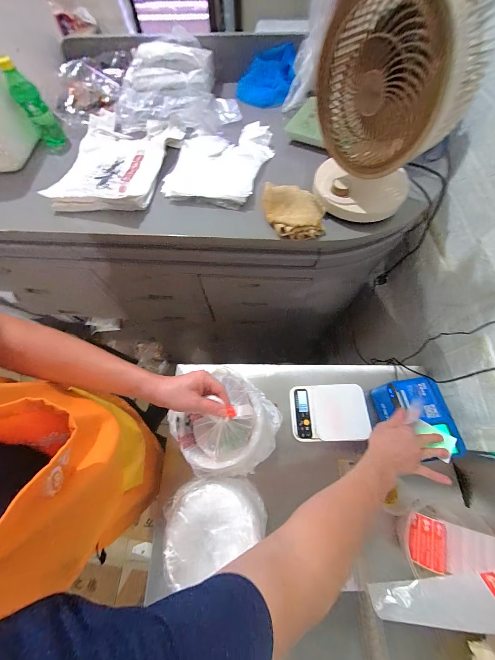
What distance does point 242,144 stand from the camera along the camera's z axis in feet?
2.074

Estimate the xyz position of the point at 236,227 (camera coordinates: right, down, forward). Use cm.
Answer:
(-2.5, -22.6, 52.6)

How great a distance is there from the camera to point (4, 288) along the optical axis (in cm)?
77.6

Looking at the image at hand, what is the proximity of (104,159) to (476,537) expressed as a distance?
45.33 inches

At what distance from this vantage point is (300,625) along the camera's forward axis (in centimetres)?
23.2

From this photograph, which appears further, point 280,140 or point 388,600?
point 280,140

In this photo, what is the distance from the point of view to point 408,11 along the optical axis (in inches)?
10.86

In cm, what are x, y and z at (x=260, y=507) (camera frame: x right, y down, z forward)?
(2.6, 36.9, 49.7)

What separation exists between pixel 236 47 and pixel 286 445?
1.171m

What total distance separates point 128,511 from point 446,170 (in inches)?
43.10

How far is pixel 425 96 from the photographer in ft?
1.028

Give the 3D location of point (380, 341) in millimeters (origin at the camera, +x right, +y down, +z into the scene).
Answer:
(493, 41, 887)

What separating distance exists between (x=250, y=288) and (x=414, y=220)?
40.9 centimetres

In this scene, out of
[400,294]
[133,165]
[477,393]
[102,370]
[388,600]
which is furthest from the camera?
[400,294]

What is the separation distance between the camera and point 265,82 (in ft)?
2.453

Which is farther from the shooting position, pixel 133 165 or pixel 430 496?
pixel 133 165

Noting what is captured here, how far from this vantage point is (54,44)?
2.403 feet

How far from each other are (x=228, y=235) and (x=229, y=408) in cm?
35.7

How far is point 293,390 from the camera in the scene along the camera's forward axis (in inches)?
25.05

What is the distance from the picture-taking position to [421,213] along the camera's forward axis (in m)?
0.528

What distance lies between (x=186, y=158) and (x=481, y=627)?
108.9 centimetres

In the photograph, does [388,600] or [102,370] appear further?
[388,600]

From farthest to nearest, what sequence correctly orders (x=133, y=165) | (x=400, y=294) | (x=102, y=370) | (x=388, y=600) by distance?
(x=400, y=294)
(x=133, y=165)
(x=388, y=600)
(x=102, y=370)
